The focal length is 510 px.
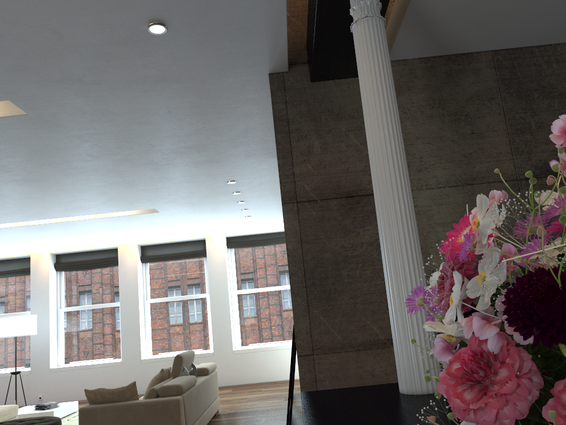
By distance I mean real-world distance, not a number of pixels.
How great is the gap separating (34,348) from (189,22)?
9.37 meters

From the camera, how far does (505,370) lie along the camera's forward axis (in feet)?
1.56

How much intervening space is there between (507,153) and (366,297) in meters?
1.40

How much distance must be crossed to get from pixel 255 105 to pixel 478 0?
185 centimetres

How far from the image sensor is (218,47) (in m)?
3.23

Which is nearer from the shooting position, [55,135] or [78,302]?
[55,135]

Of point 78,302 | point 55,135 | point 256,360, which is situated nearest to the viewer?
point 55,135

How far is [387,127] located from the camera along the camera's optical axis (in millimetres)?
2237

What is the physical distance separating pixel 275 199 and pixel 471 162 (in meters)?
4.44

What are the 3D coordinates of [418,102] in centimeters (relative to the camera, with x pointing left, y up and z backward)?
(-95, 77, -358)

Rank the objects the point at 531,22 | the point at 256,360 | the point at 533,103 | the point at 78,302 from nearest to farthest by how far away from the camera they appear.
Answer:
the point at 531,22
the point at 533,103
the point at 256,360
the point at 78,302

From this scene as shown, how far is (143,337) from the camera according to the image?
1041 cm

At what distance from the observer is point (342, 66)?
11.3 feet

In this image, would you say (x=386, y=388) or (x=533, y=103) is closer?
(x=386, y=388)

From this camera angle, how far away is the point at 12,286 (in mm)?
10825

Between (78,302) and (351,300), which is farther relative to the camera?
(78,302)

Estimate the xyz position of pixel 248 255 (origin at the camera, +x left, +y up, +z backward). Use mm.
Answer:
(740, -929, -10841)

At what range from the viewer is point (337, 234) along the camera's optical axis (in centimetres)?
341

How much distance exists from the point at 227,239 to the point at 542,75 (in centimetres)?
800

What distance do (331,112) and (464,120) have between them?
93cm

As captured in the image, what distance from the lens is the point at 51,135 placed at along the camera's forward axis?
172 inches

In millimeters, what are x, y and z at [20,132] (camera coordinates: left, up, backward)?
(2207, 669, -4251)

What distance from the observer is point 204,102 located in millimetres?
4028
